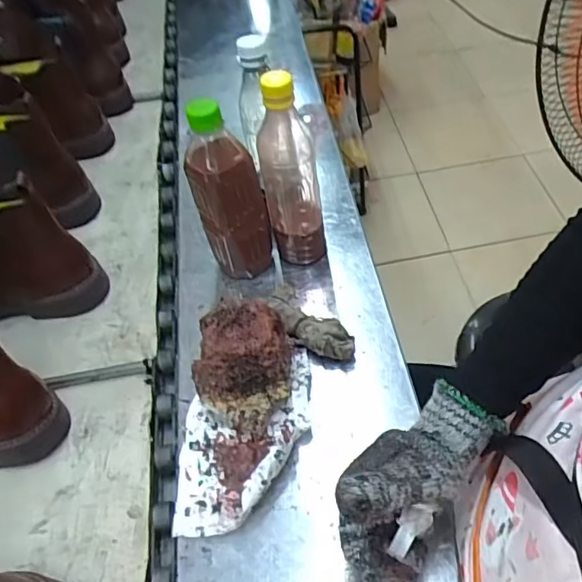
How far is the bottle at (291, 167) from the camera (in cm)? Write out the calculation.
Endpoints: (274, 70), (300, 265)
True size ~ 20.6 cm
Size in pixels = sqrt((300 - 274)**2 + (265 - 70)**2) = 197 px
Focal length ~ 530 px
Depth = focal length * true size / size in pixels = 530 * 20.6 / 197 = 55.4 cm
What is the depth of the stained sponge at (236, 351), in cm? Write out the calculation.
Endpoints: (242, 301), (242, 397)
True size ~ 9.0 cm
Size in pixels = 397 - 301 = 96 px
Depth = focal length * true size / size in pixels = 530 * 9.0 / 96 = 49.7 cm
